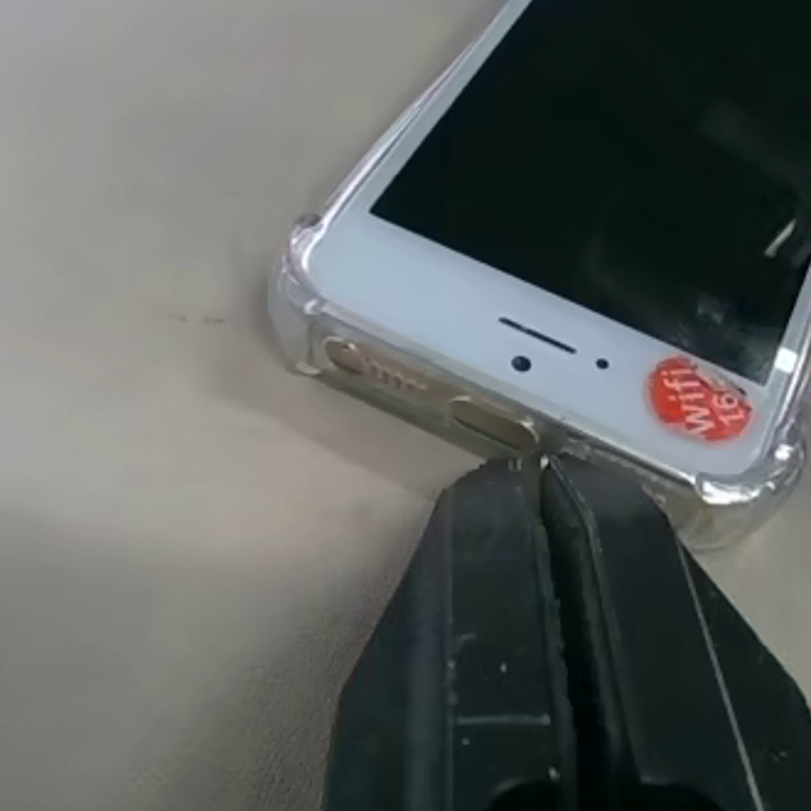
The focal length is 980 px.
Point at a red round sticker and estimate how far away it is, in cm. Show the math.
Position in the image: (694, 396)
Edge pixels: (649, 374), (740, 431)
Size in the image = sqrt((740 - 649)**2 + (431 - 374)**2) = 107 px
Actual size ~ 1.2 cm
Depth = focal length * actual size / size in the image = 980 * 1.2 / 107 = 11.0 cm
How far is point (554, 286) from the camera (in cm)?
11.5
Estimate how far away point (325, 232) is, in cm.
11.3
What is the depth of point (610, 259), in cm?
11.9
